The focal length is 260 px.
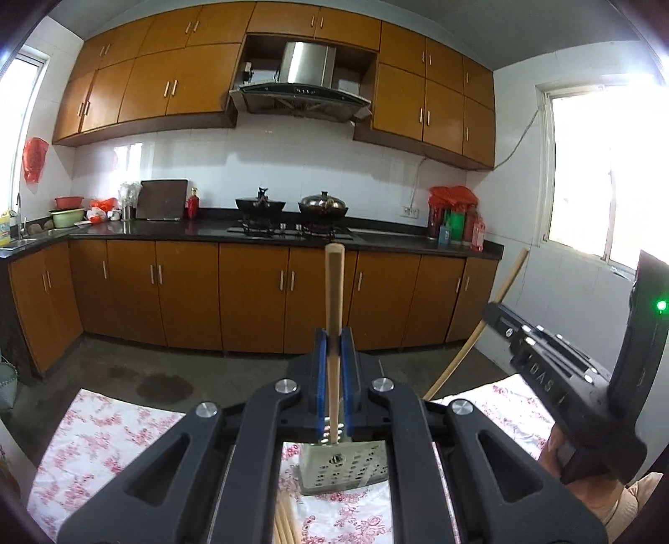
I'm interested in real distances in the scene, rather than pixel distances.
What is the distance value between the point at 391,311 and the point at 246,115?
164.9 cm

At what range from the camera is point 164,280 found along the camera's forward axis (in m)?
1.163

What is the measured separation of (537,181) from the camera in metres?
1.237

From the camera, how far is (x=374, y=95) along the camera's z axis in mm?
1311

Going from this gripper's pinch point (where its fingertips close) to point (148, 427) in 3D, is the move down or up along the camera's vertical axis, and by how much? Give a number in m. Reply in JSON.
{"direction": "down", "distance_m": 0.209}

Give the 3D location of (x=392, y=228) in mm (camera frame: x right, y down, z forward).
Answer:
(459, -344, 1939)

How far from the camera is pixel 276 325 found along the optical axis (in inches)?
54.47

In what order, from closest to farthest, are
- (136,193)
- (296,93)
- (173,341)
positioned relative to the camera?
1. (296,93)
2. (173,341)
3. (136,193)

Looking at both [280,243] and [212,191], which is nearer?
[280,243]

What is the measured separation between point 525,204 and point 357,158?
126.9 cm

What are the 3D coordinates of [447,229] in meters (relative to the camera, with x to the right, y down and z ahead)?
(0.857, -0.329, 1.774)

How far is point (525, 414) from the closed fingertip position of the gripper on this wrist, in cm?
55.4

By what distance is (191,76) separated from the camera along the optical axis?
3.331 feet

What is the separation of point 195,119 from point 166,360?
1.471 m

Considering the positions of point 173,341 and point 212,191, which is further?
point 212,191

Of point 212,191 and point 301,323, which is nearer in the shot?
point 301,323

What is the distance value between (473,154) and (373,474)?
199.2cm

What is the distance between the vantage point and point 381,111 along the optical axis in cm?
134.7

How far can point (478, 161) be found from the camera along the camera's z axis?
158.1 cm

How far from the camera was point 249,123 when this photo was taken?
59.45 inches

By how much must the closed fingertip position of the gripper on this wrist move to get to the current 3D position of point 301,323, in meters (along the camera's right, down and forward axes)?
(-0.179, 0.248, 1.284)

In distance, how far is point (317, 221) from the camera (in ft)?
4.961

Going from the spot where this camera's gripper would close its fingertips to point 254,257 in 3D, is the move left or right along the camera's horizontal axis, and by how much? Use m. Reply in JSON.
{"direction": "left", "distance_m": 0.395}

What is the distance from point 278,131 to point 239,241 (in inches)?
35.98

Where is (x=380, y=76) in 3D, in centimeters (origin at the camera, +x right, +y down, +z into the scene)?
(30.1, -125.6, 127.0)

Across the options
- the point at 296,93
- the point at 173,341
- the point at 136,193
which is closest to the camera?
the point at 296,93

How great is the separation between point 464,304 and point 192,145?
2236 mm
